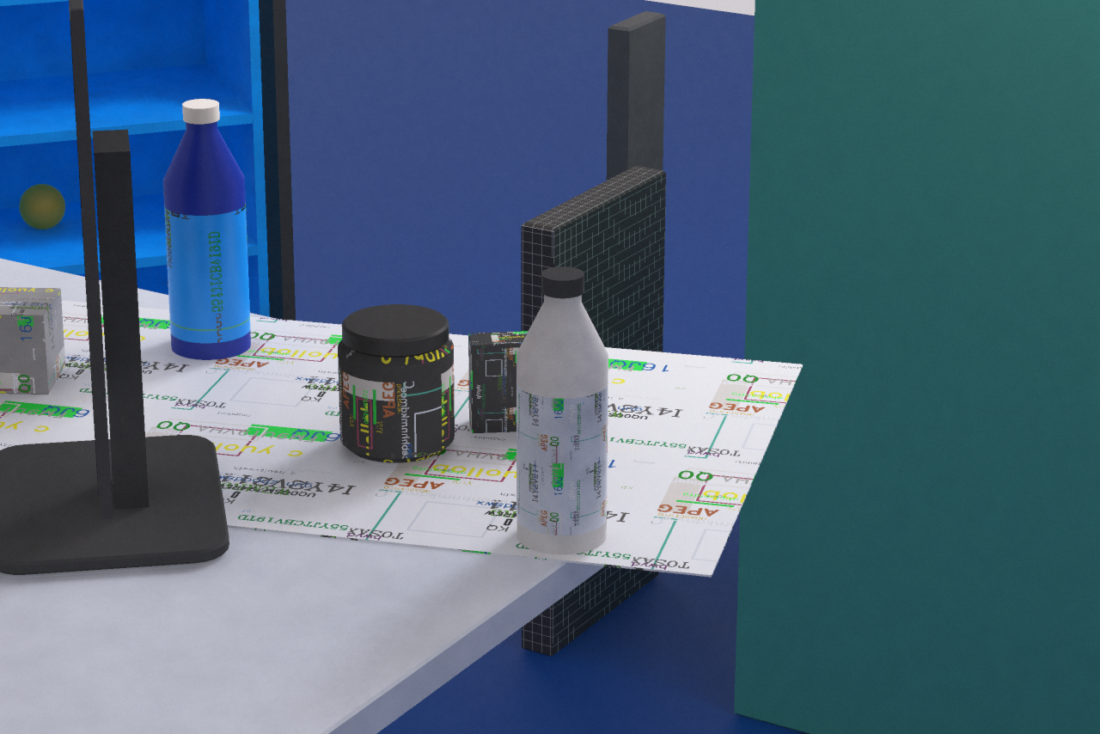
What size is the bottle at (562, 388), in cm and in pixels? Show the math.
Actual size ~ 20.6 cm
Opposite edges: (562, 266), (562, 553)
Size in the image = 553 - 266 = 287 px
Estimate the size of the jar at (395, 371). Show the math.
Actual size ~ 12.5 cm
Opposite edges: (394, 304), (397, 462)
Size in the image = sqrt((397 - 394)**2 + (462 - 304)**2) = 158 px
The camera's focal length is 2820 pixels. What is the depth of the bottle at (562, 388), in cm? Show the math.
Distance from the camera = focal length * actual size / size in the image = 2820 * 20.6 / 287 = 202.4 cm
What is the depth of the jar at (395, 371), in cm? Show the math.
Distance from the camera = focal length * actual size / size in the image = 2820 * 12.5 / 158 = 223.1 cm
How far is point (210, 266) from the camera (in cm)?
233.3
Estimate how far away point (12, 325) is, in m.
2.266
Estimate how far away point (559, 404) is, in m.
1.961
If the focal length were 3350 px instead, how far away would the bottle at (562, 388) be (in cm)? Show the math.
Distance from the camera = focal length * actual size / size in the image = 3350 * 20.6 / 287 = 240.5 cm
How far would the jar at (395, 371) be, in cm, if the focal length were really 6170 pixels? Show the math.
Distance from the camera = focal length * actual size / size in the image = 6170 * 12.5 / 158 = 488.1 cm
